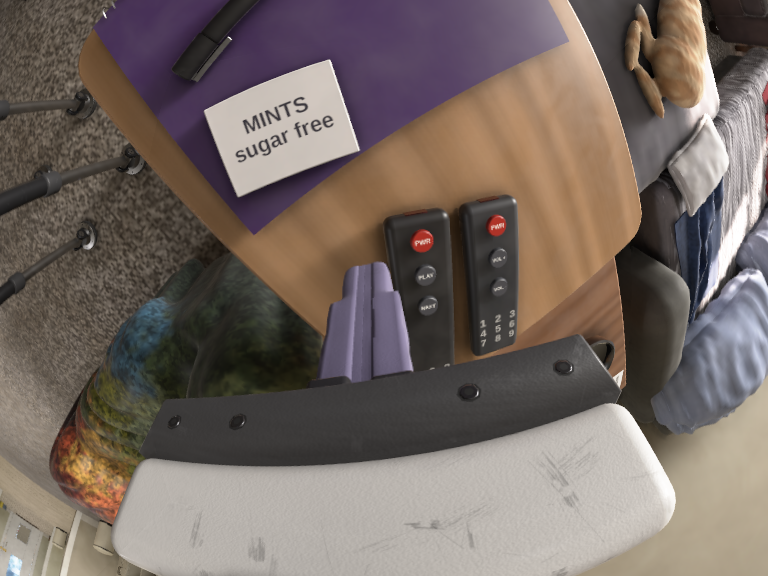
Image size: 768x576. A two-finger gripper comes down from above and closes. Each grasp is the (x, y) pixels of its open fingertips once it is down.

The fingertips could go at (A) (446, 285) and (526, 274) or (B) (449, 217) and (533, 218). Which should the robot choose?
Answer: A

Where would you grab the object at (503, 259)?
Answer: [[452, 290], [522, 269]]

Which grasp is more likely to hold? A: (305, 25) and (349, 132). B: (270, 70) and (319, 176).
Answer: B

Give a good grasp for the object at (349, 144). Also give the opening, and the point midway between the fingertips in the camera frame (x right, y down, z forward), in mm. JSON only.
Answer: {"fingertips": [[261, 68], [304, 187]], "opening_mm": 82, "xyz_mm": [-62, -97, 167]}

